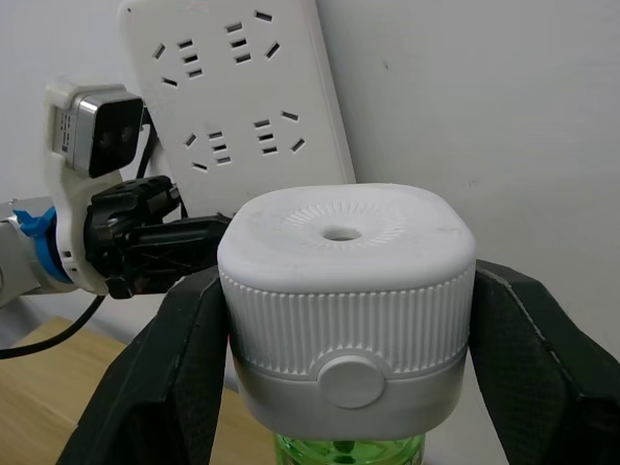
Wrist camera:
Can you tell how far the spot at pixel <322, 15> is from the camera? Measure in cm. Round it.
20
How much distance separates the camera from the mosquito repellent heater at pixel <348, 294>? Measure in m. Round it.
0.07
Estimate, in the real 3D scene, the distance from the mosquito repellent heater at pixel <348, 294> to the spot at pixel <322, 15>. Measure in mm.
170
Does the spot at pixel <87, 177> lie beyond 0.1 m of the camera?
Yes
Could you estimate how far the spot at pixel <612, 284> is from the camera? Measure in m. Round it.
0.20
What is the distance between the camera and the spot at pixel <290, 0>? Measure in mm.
173
